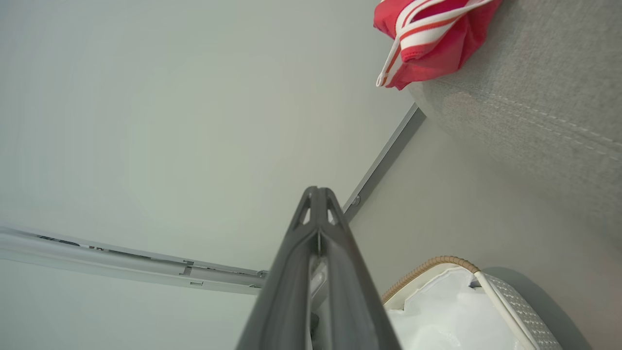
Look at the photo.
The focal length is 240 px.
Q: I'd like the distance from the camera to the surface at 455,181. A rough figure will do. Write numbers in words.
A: Fifty-nine centimetres.
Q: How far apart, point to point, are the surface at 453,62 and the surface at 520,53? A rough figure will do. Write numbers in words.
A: Five centimetres.
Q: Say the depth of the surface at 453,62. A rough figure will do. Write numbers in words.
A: Twenty centimetres.
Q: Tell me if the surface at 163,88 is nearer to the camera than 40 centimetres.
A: No.
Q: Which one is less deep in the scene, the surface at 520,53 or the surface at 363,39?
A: The surface at 520,53.
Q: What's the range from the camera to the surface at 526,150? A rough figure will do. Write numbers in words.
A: Nineteen centimetres.
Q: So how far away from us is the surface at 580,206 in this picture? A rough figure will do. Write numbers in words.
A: Eighteen centimetres.
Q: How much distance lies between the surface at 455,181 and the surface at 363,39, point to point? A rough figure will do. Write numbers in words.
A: Forty-one centimetres.
